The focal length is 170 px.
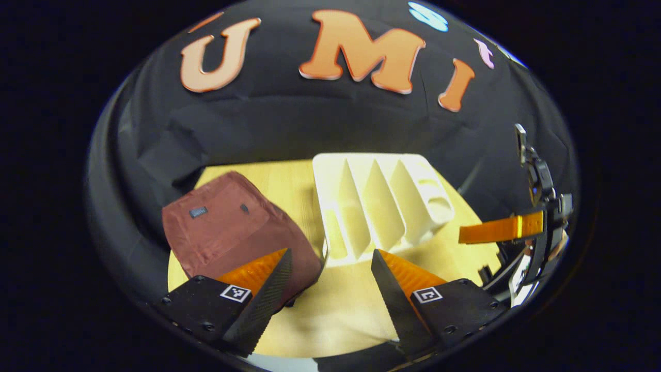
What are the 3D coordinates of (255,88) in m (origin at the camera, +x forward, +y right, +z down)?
(0.365, -0.218, -0.339)

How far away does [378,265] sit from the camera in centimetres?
11.8

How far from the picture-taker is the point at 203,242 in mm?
274

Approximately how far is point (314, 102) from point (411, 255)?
1.919ft

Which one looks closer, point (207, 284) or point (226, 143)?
point (207, 284)

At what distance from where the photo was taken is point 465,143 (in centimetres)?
65.6

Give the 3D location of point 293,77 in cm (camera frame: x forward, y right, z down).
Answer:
(35.7, -10.2, -36.1)

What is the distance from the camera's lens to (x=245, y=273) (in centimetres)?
9.1

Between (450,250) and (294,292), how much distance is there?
1.575 feet

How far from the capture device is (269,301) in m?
0.076

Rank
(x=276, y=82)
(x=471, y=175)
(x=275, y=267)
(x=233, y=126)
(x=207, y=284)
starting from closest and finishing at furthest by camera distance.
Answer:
(x=207, y=284) → (x=275, y=267) → (x=276, y=82) → (x=233, y=126) → (x=471, y=175)

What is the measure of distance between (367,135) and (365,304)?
61.2 centimetres

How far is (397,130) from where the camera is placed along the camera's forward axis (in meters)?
0.574

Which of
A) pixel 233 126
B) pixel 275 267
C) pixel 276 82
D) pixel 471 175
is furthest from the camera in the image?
pixel 471 175

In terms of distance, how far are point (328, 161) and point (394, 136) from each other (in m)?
0.360

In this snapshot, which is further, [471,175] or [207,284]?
[471,175]

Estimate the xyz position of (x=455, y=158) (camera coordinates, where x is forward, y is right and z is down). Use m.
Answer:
(0.756, 0.746, -0.212)

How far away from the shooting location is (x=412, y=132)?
585 mm

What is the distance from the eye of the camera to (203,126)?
424mm

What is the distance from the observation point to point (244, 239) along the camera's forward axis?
0.312 m

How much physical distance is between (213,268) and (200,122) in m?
0.534

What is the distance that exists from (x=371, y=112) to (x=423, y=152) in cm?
39.1
